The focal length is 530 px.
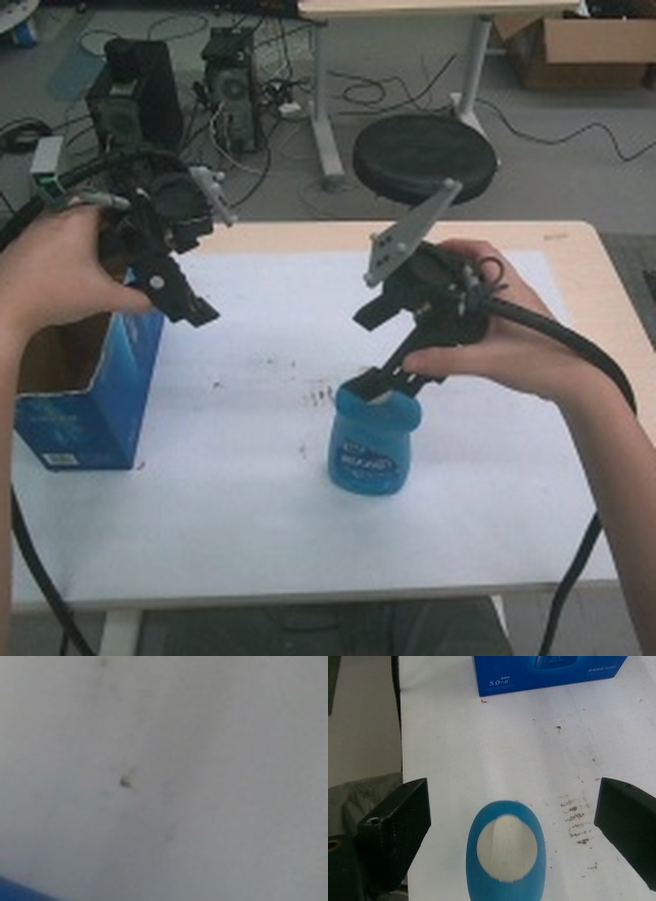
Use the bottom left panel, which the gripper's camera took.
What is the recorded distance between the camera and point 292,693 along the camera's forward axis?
0.315m

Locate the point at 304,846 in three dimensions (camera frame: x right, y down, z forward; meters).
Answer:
(0.080, 0.039, 0.318)

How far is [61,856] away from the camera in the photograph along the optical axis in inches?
13.01

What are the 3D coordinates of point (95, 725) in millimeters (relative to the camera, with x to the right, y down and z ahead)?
(-43, -33, 326)

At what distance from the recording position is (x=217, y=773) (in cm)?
32.0

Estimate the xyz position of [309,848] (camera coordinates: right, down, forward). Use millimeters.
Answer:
(83, 40, 318)

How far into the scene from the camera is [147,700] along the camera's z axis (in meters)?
0.322

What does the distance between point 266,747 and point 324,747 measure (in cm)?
3.2

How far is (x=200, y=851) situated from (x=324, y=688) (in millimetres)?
119

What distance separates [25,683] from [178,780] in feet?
0.378

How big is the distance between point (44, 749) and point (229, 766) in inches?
4.52

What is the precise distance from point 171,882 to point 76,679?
5.46 inches

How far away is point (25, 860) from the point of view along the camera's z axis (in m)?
0.333

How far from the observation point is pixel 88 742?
32.6 centimetres

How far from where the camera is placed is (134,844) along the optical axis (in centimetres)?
32.6

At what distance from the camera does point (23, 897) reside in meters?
0.313

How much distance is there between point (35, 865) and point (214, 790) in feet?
0.402

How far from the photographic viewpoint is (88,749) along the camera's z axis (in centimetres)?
32.7
